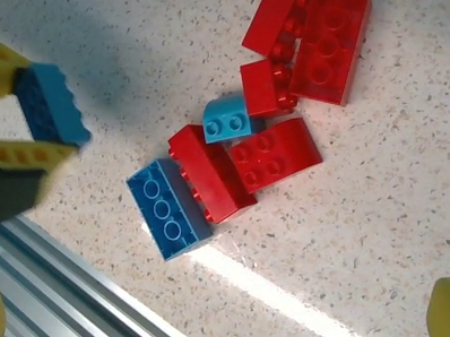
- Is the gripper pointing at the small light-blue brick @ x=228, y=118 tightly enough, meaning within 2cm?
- No.
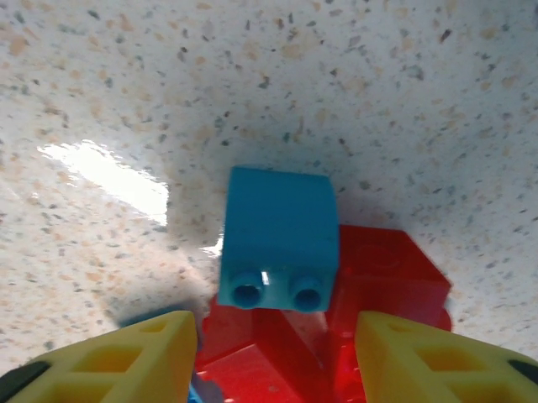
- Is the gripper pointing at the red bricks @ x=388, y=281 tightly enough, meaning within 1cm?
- No.
